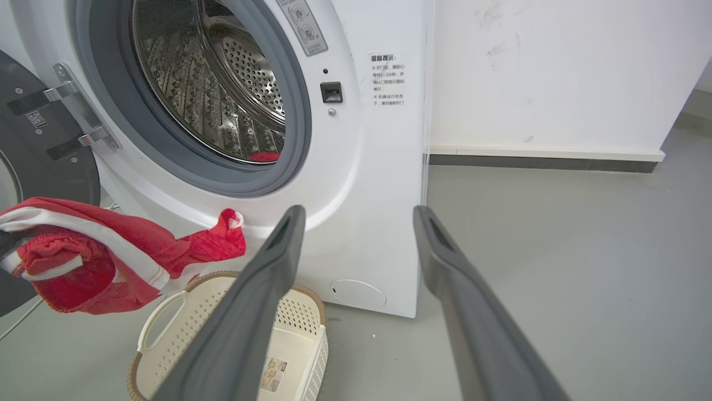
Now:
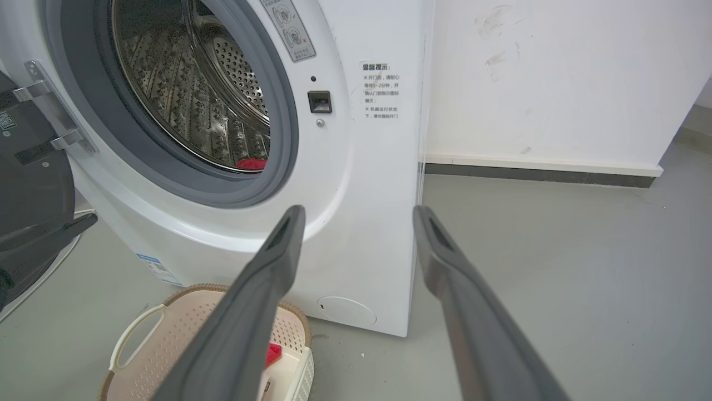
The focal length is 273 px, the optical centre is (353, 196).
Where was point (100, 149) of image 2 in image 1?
[123, 145]
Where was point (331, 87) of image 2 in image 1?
[342, 78]
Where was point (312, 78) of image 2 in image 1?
[324, 70]
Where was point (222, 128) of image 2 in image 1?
[232, 125]
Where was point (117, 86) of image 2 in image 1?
[137, 85]
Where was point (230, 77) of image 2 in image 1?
[239, 75]
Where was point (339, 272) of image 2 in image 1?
[350, 255]
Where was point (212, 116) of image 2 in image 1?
[223, 113]
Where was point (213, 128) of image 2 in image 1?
[225, 125]
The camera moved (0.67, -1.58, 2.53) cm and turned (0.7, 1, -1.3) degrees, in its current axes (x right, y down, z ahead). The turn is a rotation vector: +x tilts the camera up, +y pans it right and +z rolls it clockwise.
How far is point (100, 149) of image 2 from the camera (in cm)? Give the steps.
Match in image 1: (123, 145)
Lens distortion: too large to triangulate
Estimated depth ≈ 41.8 cm
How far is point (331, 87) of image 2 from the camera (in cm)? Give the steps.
Match in image 1: (342, 78)
Lens distortion: small
With the camera's turn undone = (342, 78) rotated by (-0.7, -1, 1.3) degrees = (340, 82)
Disparity in x = 340 - 331 = 9 px, too small to triangulate
Estimated depth ≈ 25.8 cm
